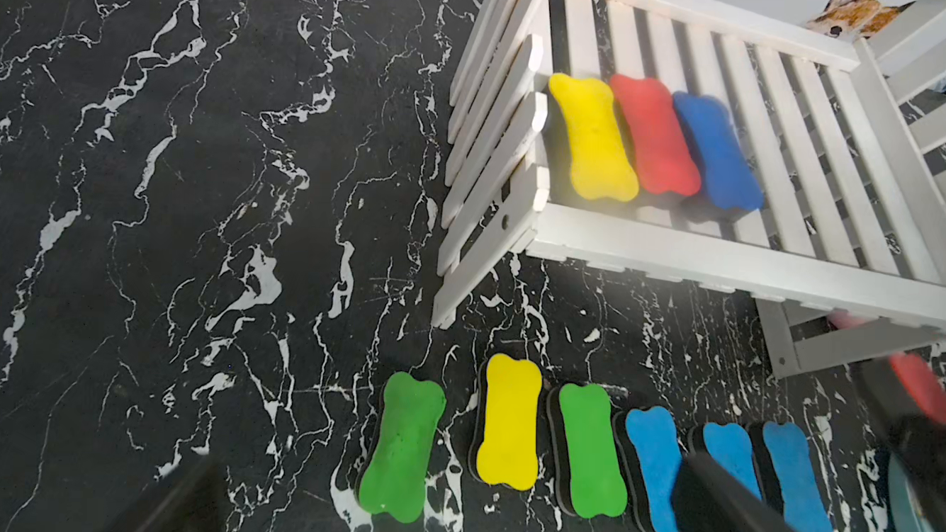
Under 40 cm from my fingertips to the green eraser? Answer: Yes.
